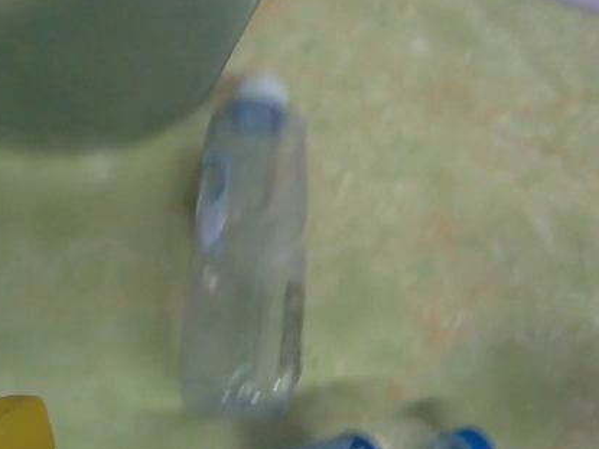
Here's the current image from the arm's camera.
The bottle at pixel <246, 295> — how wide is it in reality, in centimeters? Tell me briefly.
The real width of the bottle at pixel <246, 295> is roughly 5.1 cm.
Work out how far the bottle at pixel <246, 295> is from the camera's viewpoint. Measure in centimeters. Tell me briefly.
Along the camera's viewing axis, the bottle at pixel <246, 295> is 24.3 cm out.
